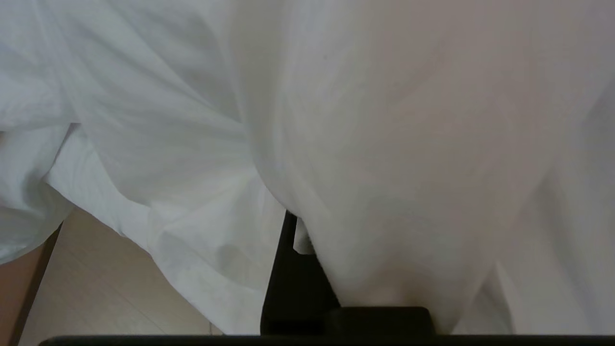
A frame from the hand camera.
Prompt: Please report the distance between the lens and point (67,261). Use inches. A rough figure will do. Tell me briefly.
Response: The range from the camera to point (67,261) is 57 in.

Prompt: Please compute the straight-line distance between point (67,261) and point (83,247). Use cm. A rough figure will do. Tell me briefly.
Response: Between point (67,261) and point (83,247), the distance is 10 cm.

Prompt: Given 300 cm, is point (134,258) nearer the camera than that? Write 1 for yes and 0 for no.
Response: 1

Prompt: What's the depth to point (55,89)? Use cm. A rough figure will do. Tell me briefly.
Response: Point (55,89) sits 37 cm from the camera.

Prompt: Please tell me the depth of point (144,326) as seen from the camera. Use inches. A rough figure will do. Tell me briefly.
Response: The camera is separated from point (144,326) by 48 in.

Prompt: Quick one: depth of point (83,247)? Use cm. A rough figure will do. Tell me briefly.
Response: The z-distance from the camera to point (83,247) is 146 cm.

